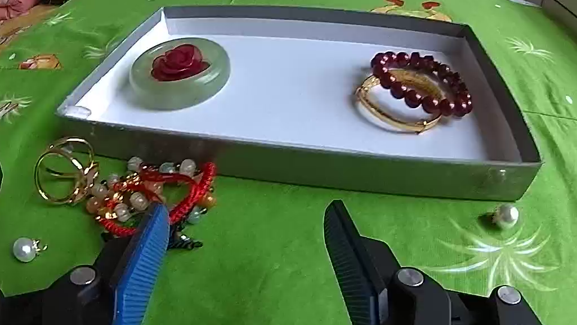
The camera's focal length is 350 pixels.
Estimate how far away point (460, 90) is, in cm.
21.8
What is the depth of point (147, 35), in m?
0.304
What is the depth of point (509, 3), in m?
0.397
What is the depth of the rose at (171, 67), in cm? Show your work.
Actual size ≈ 4.0 cm
Opposite edges: (153, 77), (201, 53)
Size in pixels = √((201 - 153)² + (77 - 53)²) = 54 px
Depth = focal length · actual size / size in pixels = 350 · 4.0 / 54 = 25.9 cm
